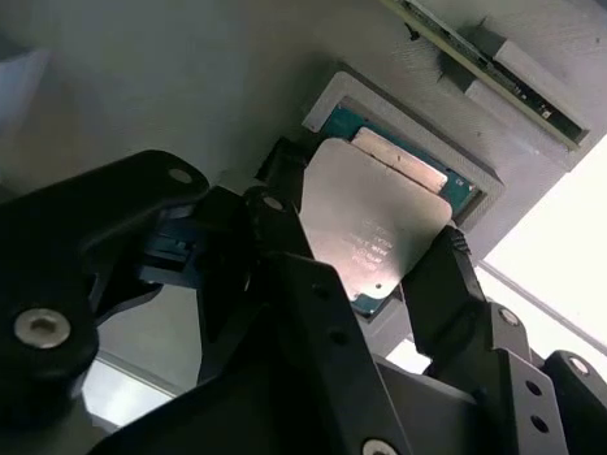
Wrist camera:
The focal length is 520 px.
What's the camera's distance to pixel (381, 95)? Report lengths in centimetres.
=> around 13.5 centimetres
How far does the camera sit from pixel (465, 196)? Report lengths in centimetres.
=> around 14.5 centimetres
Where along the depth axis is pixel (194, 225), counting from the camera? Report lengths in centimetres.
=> around 10.6 centimetres
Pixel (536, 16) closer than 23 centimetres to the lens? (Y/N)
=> Y
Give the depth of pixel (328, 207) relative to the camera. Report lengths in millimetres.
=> around 144 millimetres
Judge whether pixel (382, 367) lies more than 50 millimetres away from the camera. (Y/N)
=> Y
